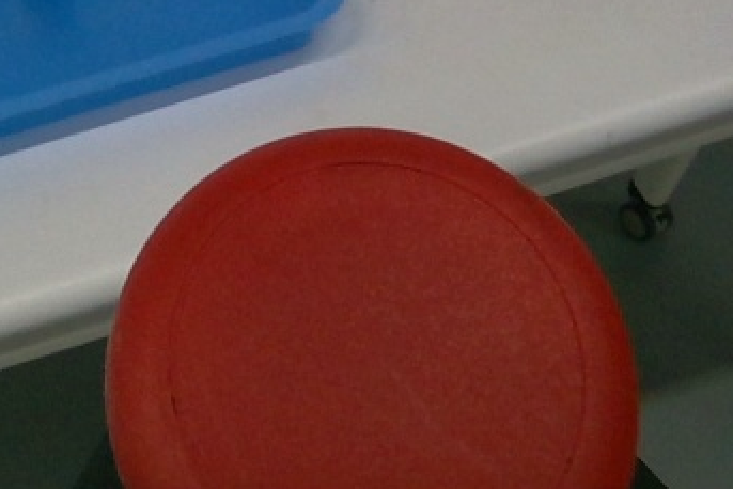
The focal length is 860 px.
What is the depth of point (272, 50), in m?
0.471
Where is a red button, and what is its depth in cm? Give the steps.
Location: (375, 379)
Edges: (105, 377), (635, 377)
Size in pixels = 635 - 105 = 530 px
Real size ≈ 4.0 cm
Distance = focal length * real size / size in pixels = 860 * 4.0 / 530 = 6.5 cm
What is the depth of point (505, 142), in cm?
41.1
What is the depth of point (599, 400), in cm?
6.3
